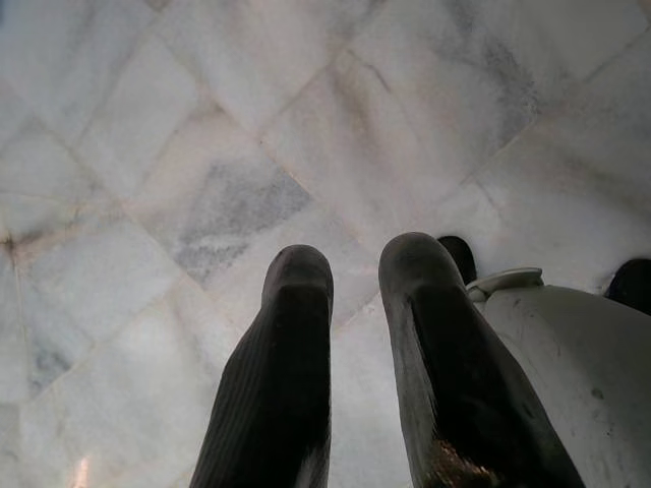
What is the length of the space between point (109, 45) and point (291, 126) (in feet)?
1.184

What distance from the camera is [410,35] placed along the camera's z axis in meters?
0.614

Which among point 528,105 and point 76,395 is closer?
point 528,105

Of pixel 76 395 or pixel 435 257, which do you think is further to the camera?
pixel 76 395

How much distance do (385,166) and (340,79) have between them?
0.494 ft

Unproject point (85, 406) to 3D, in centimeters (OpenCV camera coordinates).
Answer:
(-45.9, 30.6, 77.8)

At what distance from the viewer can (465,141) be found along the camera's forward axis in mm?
609

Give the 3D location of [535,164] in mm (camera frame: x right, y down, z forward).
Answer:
(297, -115, 593)

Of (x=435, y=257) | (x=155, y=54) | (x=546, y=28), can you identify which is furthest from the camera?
(x=155, y=54)

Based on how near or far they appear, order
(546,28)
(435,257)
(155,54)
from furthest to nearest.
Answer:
(155,54)
(546,28)
(435,257)

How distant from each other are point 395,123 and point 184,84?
35.5 centimetres

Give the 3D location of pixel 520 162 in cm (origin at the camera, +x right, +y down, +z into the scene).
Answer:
(27.7, -11.9, 59.7)

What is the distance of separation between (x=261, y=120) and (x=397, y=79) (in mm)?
220

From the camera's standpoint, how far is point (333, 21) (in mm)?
633

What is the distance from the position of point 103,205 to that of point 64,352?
29.3 centimetres

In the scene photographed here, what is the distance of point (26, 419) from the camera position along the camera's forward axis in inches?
31.70

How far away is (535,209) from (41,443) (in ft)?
3.236

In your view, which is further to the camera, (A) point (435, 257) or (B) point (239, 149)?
(B) point (239, 149)

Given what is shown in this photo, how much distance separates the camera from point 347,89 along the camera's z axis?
0.635 metres

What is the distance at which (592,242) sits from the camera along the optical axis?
587 mm

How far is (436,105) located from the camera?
61.2 cm

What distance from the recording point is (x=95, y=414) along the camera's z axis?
0.776 m

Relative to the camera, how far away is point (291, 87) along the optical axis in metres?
0.650
